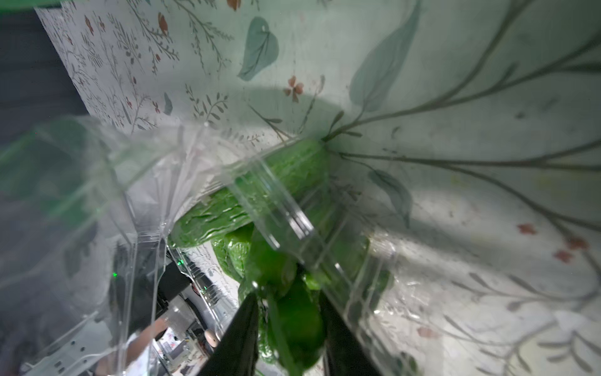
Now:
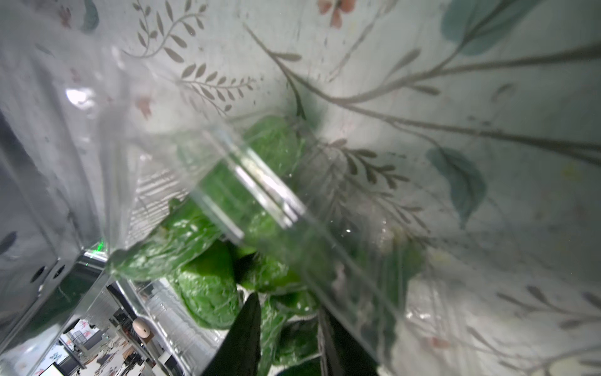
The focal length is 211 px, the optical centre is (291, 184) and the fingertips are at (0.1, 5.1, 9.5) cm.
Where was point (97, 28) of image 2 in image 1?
[172, 112]
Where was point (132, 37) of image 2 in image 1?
[191, 116]
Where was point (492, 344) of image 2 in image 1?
[468, 332]
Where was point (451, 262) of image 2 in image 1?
[411, 257]
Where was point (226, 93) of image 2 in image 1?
[244, 145]
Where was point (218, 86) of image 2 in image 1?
[240, 141]
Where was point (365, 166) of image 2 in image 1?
[335, 187]
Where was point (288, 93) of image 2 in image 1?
[279, 142]
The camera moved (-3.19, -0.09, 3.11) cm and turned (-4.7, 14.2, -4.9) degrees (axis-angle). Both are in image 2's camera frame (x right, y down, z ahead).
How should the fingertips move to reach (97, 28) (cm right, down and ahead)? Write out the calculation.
In image 1: (172, 112)
Lens distortion: small
With the camera's turn undone = (172, 112) rotated by (4.7, -14.2, 4.9) degrees = (93, 60)
Disparity in y = 60 - 28 = 32 px
Pixels from centre = 60 - 184 = -124 px
Depth = (focal length * move down - pixels from centre * move ahead) / disparity = (211 * (-0.09) - (-124) * 3.11) / 32 = (-18.99 - (-385.64)) / 32 = 366.65 / 32 = 11.5 cm
Right of the camera ~ -10.6 cm
Down from the camera ~ -7.9 cm
From the fingertips = (right, down, depth) - fingertips = (-10.6, -7.9, 11.5) - (0.1, 5.1, 9.5) = (-10.7, -13.0, 2.0) cm
Would closing now pinch that exact spot? no
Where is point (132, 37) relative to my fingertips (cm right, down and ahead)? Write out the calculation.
In image 1: (191, 116)
Lens distortion: small
With the camera's turn undone = (191, 116) rotated by (4.7, -14.2, 4.9) degrees = (120, 70)
Disparity in y = 70 - 37 = 33 px
Pixels from centre = 70 - 184 = -114 px
Depth = (focal length * move down - pixels from centre * move ahead) / disparity = (211 * (-0.09) - (-114) * 3.11) / 33 = (-18.99 - (-354.54)) / 33 = 335.55 / 33 = 10.2 cm
Right of the camera ~ -7.7 cm
Down from the camera ~ -6.6 cm
From the fingertips = (right, down, depth) - fingertips = (-7.7, -6.6, 10.2) - (0.1, 5.1, 9.5) = (-7.8, -11.7, 0.7) cm
Would closing now pinch that exact spot? no
